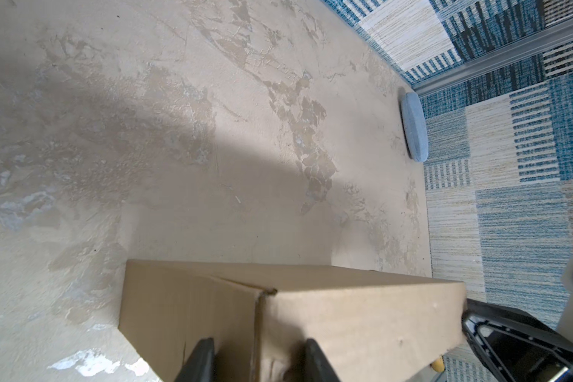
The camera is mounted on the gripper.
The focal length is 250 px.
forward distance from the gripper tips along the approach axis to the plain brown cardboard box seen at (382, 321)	35 millimeters
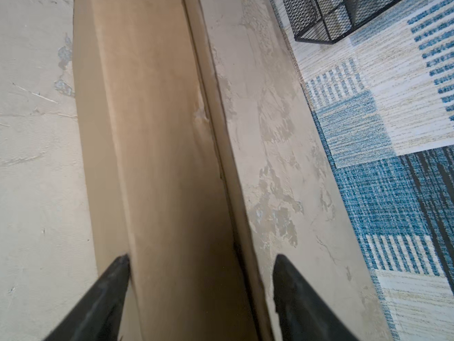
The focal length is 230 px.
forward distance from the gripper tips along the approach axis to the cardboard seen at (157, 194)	16 millimeters
